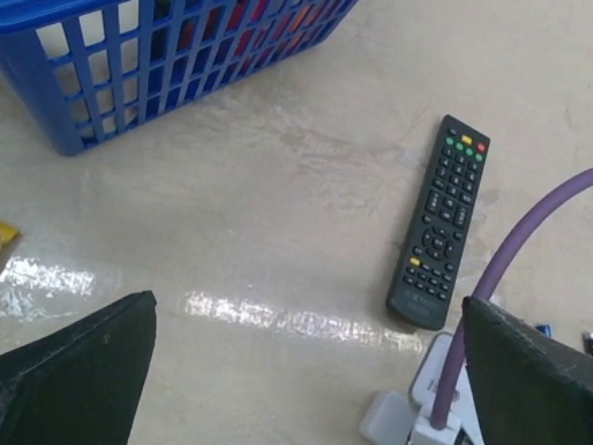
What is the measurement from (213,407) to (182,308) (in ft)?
0.223

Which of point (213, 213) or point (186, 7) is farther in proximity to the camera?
point (213, 213)

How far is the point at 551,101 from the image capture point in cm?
50.1

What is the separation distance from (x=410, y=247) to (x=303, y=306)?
0.091m

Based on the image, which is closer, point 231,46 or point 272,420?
point 231,46

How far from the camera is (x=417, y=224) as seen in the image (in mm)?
397

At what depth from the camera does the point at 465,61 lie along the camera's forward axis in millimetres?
483

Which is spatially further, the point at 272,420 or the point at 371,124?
the point at 371,124

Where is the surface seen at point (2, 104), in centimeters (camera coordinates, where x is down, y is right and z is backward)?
(-7.8, -19.4, -36.0)

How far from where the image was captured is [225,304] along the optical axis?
364 mm

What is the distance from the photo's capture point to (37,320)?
13.05 inches

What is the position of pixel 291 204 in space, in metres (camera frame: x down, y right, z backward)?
(-0.014, -0.003, -0.397)

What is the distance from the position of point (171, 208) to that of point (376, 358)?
0.597ft

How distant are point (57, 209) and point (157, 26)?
0.528 ft

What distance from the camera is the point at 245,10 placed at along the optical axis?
28.6 centimetres

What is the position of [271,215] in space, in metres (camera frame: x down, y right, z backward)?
(-0.005, -0.018, -0.390)

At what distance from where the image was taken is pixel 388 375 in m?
0.382

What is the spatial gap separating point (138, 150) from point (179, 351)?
14.2 cm

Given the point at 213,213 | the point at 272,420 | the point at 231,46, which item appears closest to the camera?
the point at 231,46

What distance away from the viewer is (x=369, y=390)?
0.375 m

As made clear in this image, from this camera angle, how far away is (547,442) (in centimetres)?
8.8

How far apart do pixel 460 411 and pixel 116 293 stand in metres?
0.225

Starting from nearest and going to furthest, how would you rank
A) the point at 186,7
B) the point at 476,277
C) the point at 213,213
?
1. the point at 186,7
2. the point at 213,213
3. the point at 476,277
